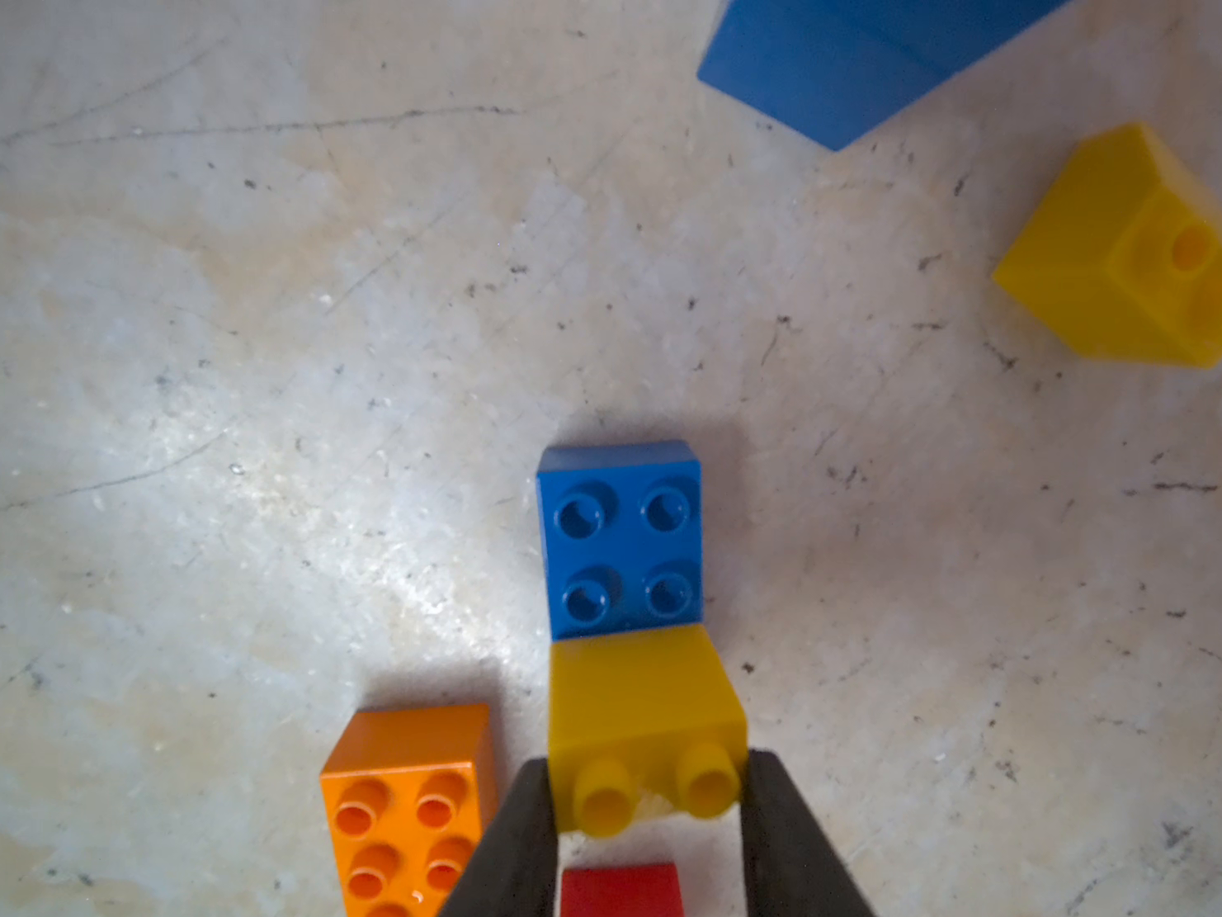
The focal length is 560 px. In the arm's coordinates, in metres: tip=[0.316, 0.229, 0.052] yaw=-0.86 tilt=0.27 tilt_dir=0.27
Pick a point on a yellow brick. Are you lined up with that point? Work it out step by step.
Yellow brick: at (644, 694)
Going straight down, the gripper lands at: (647, 803)
Error right in the image ≈ -0.001 m
Error up in the image ≈ 0.018 m
Image right, in the arm's axes = (cos(yaw), sin(yaw)) = (cos(-0.86), sin(-0.86)) = (0.652, -0.758)
Image up, in the arm's axes = (-sin(yaw), cos(yaw)) = (0.758, 0.652)
Move = error right × image right + error up × image up = -0.001 × (0.652, -0.758) + 0.018 × (0.758, 0.652) = (0.013, 0.012) m
Target = tip + move = (0.316, 0.229) + (0.013, 0.012) = (0.329, 0.241) m
Length of the move = √(0.013² + 0.012²) = 0.018 m
Lined up (within 0.02 m)? 0.018 < 0.02, so yes
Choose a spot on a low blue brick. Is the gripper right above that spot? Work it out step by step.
Low blue brick: at (620, 541)
Going straight down, the gripper lands at: (647, 803)
Error right in the image ≈ -0.002 m
Error up in the image ≈ 0.037 m
Image right, in the arm's axes = (cos(yaw), sin(yaw)) = (cos(-0.86), sin(-0.86)) = (0.652, -0.758)
Image up, in the arm's axes = (-sin(yaw), cos(yaw)) = (0.758, 0.652)
Move = error right × image right + error up × image up = -0.002 × (0.652, -0.758) + 0.037 × (0.758, 0.652) = (0.027, 0.026) m
Target = tip + move = (0.316, 0.229) + (0.027, 0.026) = (0.343, 0.255) m
Length of the move = √(0.027² + 0.026²) = 0.037 m
Lined up (within 0.02 m)? 0.037 ≥ 0.02, so no
